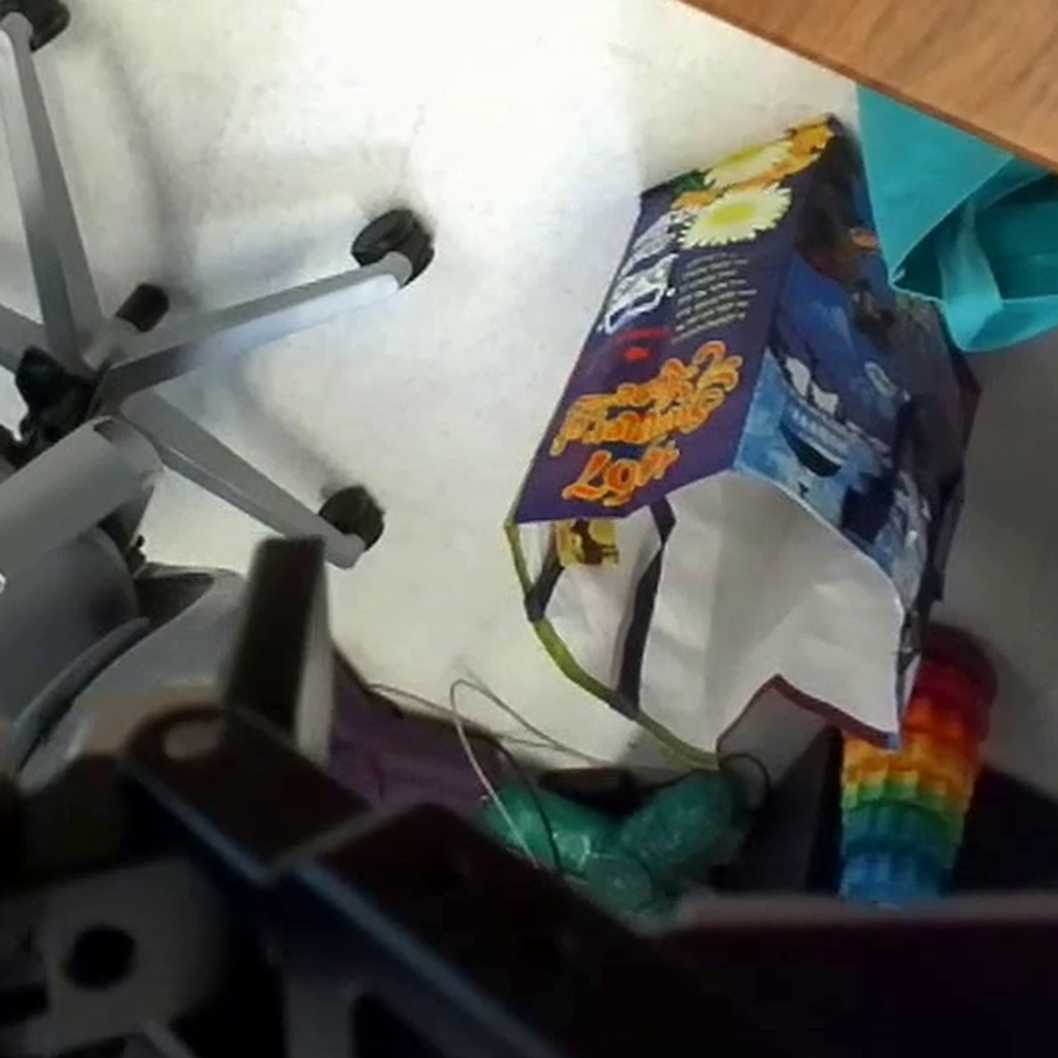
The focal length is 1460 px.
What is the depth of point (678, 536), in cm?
118.7
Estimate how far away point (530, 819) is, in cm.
181.2
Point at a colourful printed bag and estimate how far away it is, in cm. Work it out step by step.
Pixel: (736, 509)
Edge pixels: (670, 742), (842, 130)
Size in pixels = sqrt((842 - 670)^2 + (742 - 130)^2) = 636 px
True size: about 49.2 cm
Depth = focal length * true size / size in pixels = 1460 * 49.2 / 636 = 112.9 cm
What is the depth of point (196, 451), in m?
1.535
